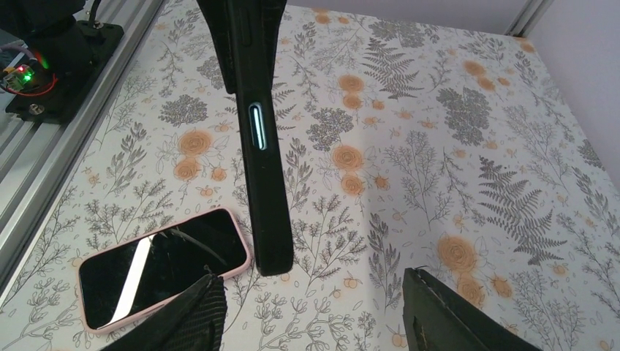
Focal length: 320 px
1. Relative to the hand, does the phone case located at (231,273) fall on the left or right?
left
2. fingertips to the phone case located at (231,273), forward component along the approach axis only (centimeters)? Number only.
16.1
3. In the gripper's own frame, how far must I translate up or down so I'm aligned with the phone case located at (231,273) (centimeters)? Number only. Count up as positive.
-14.3
